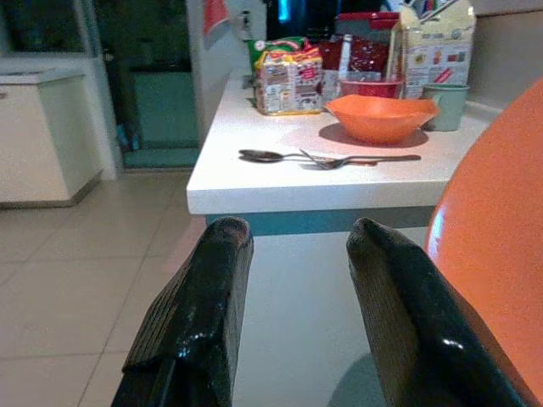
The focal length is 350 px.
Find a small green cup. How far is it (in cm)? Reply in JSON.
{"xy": [444, 122], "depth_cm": 65.2}
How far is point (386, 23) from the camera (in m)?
0.773
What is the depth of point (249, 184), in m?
0.414
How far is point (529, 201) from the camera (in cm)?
22.2
